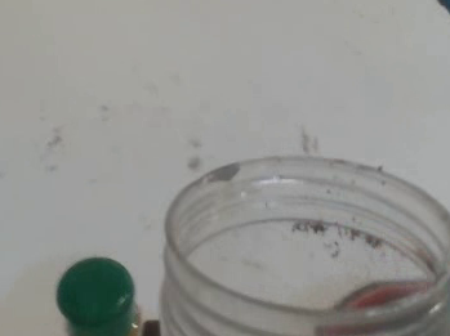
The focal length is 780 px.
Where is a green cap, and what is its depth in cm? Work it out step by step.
Pixel: (96, 290)
Opposite edges: (57, 303), (133, 303)
Span in pixels = 133 - 57 = 76 px
Physical span ≈ 3.4 cm
Depth = focal length · physical span / span in pixels = 780 · 3.4 / 76 = 34.9 cm
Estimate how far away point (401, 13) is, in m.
0.617
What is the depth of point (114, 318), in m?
0.345
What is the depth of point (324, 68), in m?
0.583
